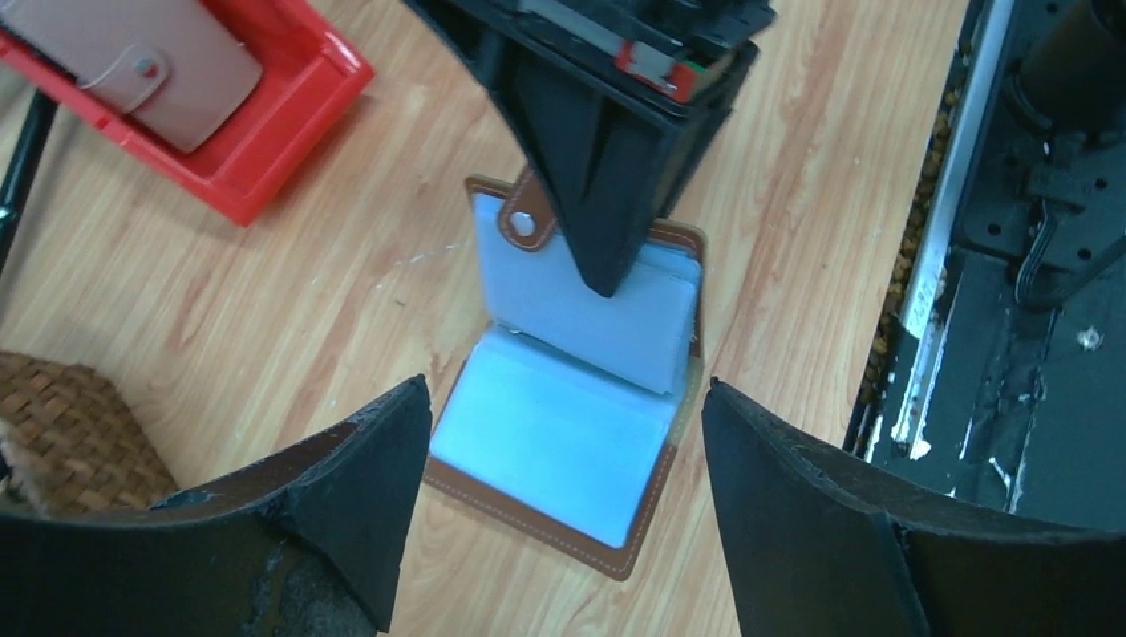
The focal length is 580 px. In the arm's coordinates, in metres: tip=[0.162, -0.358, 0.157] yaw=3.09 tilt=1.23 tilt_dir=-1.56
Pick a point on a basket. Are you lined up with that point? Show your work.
Basket: at (80, 457)
Going straight down, the gripper lands at: (604, 436)
Error right in the image ≈ -0.244 m
Error up in the image ≈ -0.008 m
Image right, in the arm's axes = (cos(yaw), sin(yaw)) = (cos(3.09), sin(3.09)) = (-0.999, 0.052)
Image up, in the arm's axes = (-sin(yaw), cos(yaw)) = (-0.052, -0.999)
Move = error right * image right + error up * image up = -0.244 * (-0.999, 0.052) + (-0.008) * (-0.052, -0.999) = (0.244, -0.005) m
Target = tip + move = (0.162, -0.358) + (0.244, -0.005) = (0.406, -0.363) m
Length of the move = sqrt(0.244^2 + (-0.005)^2) = 0.244 m
Lined up (within 0.02 m)? 0.244 >= 0.02, so no
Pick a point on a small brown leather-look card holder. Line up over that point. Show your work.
Small brown leather-look card holder: at (564, 417)
Going straight down, the gripper lands at: (604, 436)
Error right in the image ≈ -0.016 m
Error up in the image ≈ 0.008 m
Image right, in the arm's axes = (cos(yaw), sin(yaw)) = (cos(3.09), sin(3.09)) = (-0.999, 0.052)
Image up, in the arm's axes = (-sin(yaw), cos(yaw)) = (-0.052, -0.999)
Move = error right * image right + error up * image up = -0.016 * (-0.999, 0.052) + 0.008 * (-0.052, -0.999) = (0.016, -0.009) m
Target = tip + move = (0.162, -0.358) + (0.016, -0.009) = (0.178, -0.367) m
Length of the move = sqrt(0.016^2 + (-0.009)^2) = 0.018 m
Lined up before moving (within 0.02 m)? 0.018 < 0.02, so yes
